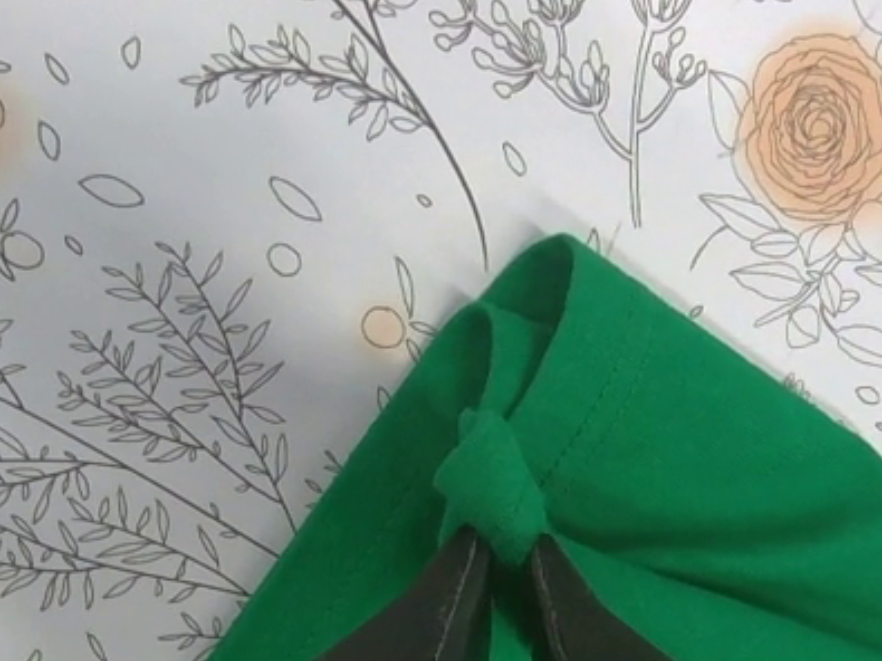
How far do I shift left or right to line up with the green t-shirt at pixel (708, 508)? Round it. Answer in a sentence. It's 4 cm right.
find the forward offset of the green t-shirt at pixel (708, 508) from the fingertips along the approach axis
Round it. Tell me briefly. 3 cm.
